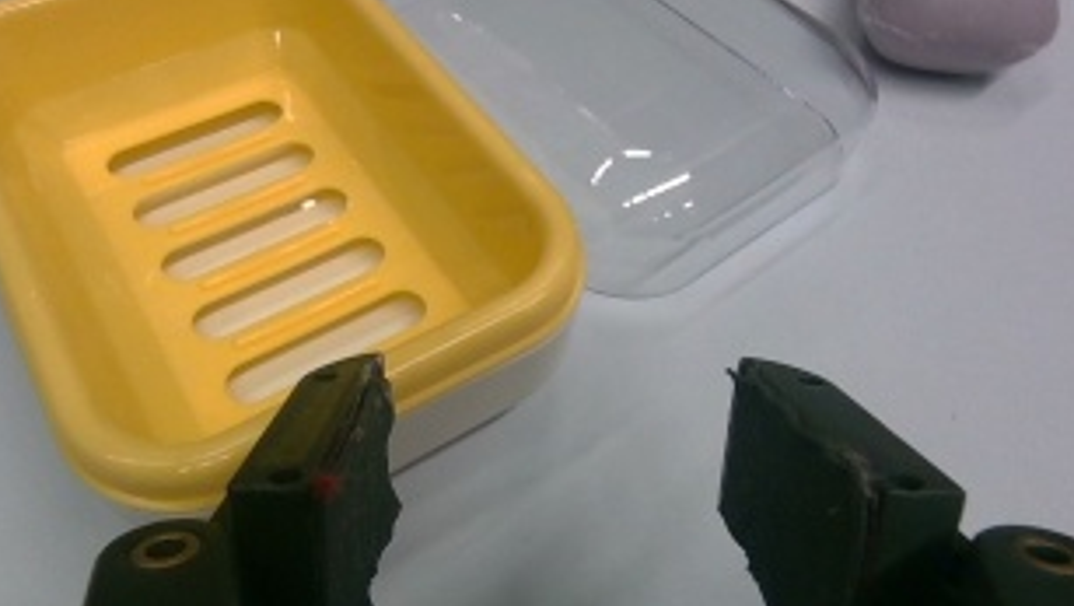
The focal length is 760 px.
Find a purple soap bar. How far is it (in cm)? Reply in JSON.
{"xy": [960, 22], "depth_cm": 19.8}
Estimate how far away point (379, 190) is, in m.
0.173
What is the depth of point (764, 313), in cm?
17.4
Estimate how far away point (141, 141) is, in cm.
17.9
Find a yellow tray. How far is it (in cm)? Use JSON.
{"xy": [260, 208], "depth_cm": 17.2}
